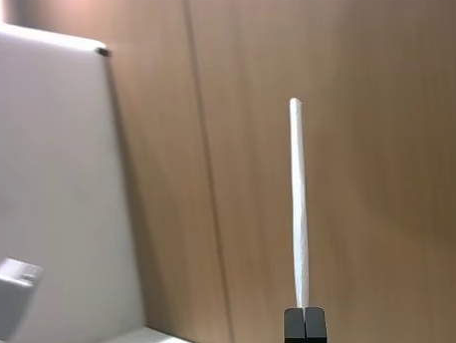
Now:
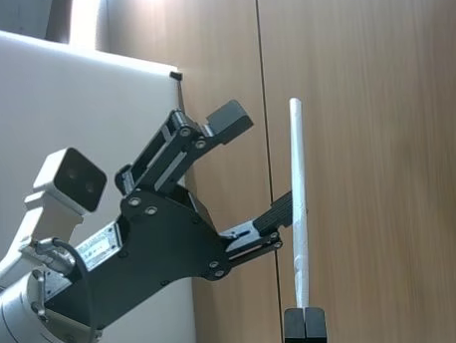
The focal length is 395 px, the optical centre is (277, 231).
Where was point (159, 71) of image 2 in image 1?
[86, 47]
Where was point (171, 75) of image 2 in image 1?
[99, 51]
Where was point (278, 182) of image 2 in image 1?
[217, 162]
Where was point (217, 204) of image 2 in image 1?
[156, 183]
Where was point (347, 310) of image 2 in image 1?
[284, 276]
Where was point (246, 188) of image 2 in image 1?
[184, 167]
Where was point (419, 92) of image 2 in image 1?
[337, 80]
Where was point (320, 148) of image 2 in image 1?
[252, 129]
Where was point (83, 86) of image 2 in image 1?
[1, 64]
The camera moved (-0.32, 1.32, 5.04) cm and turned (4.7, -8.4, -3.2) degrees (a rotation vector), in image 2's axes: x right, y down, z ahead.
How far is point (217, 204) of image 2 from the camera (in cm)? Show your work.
Same point in image 1: (156, 183)
Lens distortion: small
With the camera's turn undone = (156, 183) rotated by (-4.7, 8.4, 3.2) degrees = (219, 212)
Disparity in y = 212 - 204 = 8 px, too small to triangulate
Estimated depth ≈ 83.9 cm
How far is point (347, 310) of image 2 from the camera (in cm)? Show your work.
Same point in image 1: (284, 276)
Lens distortion: small
With the camera's turn undone = (284, 276) rotated by (-4.7, 8.4, 3.2) degrees = (339, 312)
Disparity in x = 339 - 347 = -8 px, too small to triangulate
Estimated depth ≈ 55.4 cm
